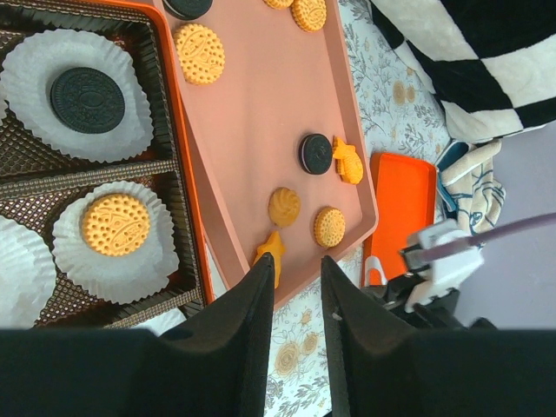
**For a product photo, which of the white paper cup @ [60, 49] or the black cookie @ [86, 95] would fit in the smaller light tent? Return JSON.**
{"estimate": "the black cookie"}

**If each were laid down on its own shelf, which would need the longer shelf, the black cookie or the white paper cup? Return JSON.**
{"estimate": "the white paper cup"}

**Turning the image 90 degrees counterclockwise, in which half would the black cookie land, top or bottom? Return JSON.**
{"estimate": "bottom"}

